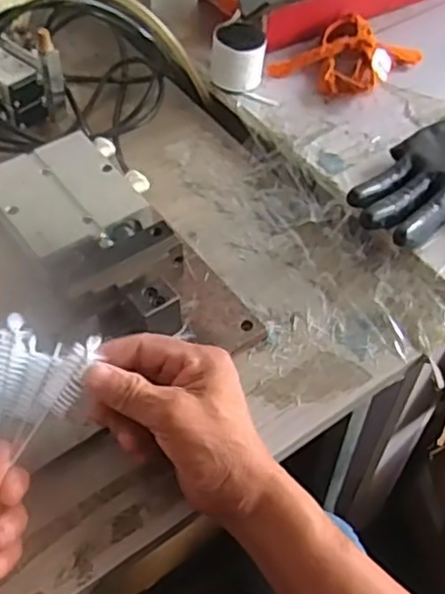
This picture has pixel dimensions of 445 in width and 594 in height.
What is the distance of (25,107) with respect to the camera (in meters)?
0.665

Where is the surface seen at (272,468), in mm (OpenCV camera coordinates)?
(30, 102, 405)

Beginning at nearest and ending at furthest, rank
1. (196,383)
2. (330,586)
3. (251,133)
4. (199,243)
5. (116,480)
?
(330,586) → (196,383) → (116,480) → (199,243) → (251,133)

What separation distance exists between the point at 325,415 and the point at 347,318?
91 millimetres

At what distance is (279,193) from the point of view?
634 millimetres

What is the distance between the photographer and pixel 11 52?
65.7 cm

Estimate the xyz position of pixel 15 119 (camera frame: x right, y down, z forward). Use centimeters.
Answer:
(-19.2, -16.4, 66.7)

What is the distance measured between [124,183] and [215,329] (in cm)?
14.7

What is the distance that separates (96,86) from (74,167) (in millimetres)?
181

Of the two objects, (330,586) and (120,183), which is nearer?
(330,586)

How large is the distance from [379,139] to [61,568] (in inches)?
18.38

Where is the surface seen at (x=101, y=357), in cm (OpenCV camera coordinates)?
(-7.5, 3.8, 43.2)

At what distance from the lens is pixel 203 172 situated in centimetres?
65.8

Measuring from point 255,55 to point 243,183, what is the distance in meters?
0.135

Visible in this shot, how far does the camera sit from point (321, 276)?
0.574 meters

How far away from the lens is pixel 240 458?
1.310 feet

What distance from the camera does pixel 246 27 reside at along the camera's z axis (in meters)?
0.691

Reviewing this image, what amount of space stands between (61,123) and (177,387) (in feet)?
1.276

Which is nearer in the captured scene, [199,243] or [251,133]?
[199,243]

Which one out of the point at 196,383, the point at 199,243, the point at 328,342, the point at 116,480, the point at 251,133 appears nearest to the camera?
the point at 196,383

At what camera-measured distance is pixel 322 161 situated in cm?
63.9

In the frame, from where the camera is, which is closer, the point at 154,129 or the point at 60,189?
the point at 60,189

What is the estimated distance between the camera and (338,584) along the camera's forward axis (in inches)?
14.60
